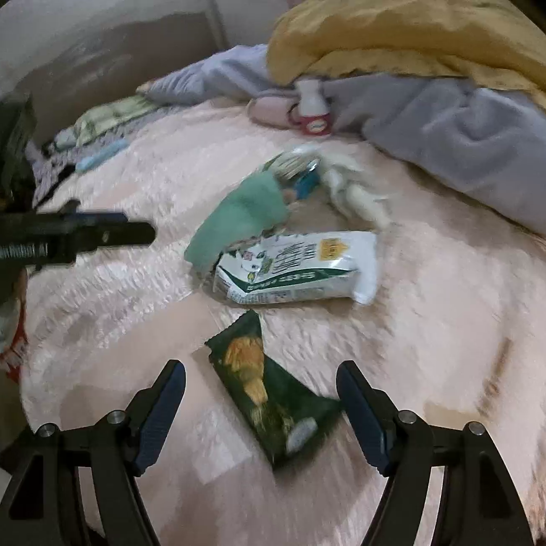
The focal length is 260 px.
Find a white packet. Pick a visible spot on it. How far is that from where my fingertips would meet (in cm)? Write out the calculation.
Where the fingertips would meet: pixel (258, 367), depth ≈ 12.9 cm
White packet: pixel (296, 269), depth ≈ 18.5 cm
Forward = object depth - fingertip depth = 18.5 - 12.9 = 5.6 cm
Right of the fingertips ≈ 2.8 cm
Down from the fingertips ≈ -5.6 cm
Total distance = sqrt(forward^2 + right^2 + down^2) = sqrt(5.6^2 + 2.8^2 + (-5.6)^2) = 8.4 cm
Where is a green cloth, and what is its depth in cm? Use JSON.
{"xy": [237, 219], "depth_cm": 20.6}
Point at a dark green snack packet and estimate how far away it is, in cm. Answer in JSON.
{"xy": [271, 395], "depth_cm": 12.7}
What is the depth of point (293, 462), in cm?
10.9
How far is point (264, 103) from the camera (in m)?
0.41
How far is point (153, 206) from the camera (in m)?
0.33
